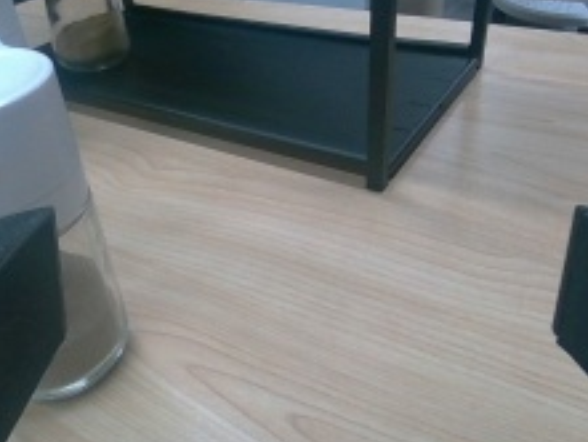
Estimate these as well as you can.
### What depth would a depth sensor at the camera report for the surface at (x=158, y=113)? Answer in centimeters.
43.5 centimetres

### Could you estimate how far the surface at (x=336, y=403) is from the camera? Answer in centimeters.
23.4 centimetres

### Is the surface at (x=349, y=438) farther from the camera than the surface at (x=514, y=211), or is it the other way around?
The surface at (x=514, y=211)

### Estimate how far from the lens the surface at (x=22, y=264) is. Answer in centimeters.
8.1 centimetres

### Camera distance of the surface at (x=102, y=155)? Answer in centimeters.
40.6 centimetres

